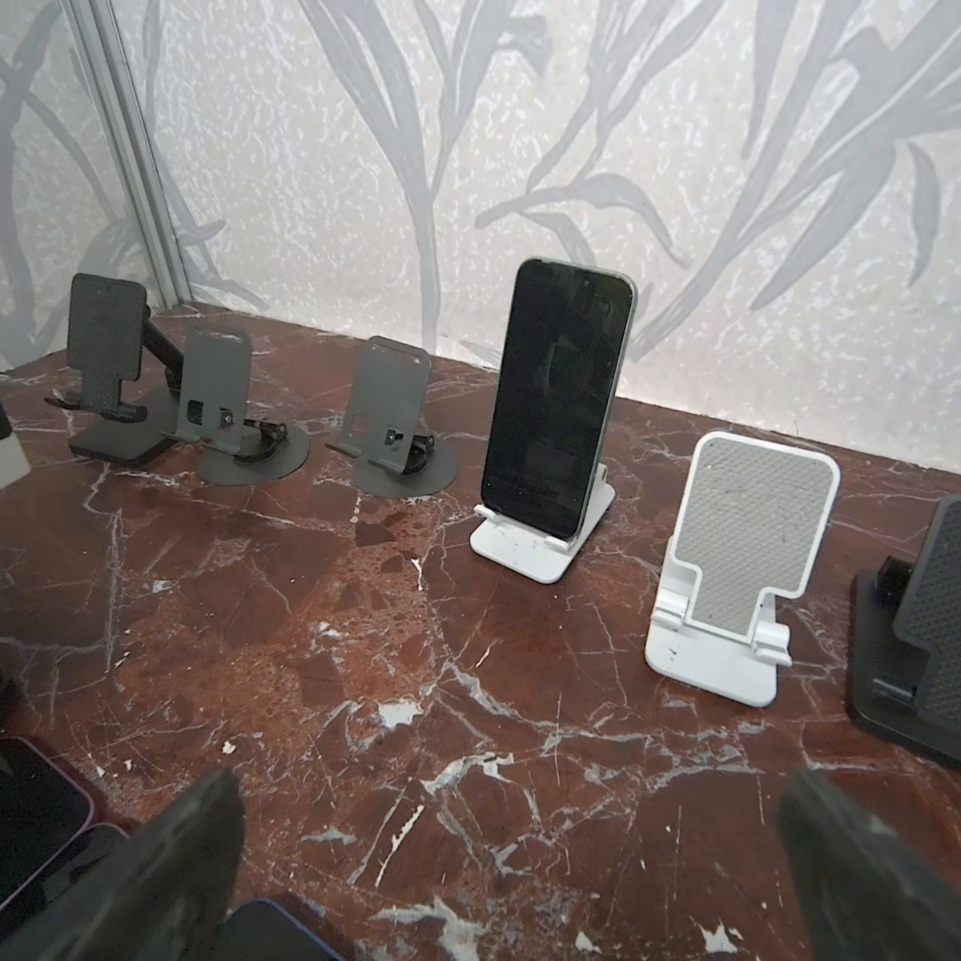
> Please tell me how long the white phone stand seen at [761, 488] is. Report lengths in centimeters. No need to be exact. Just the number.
12
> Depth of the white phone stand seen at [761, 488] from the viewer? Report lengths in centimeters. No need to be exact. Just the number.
27
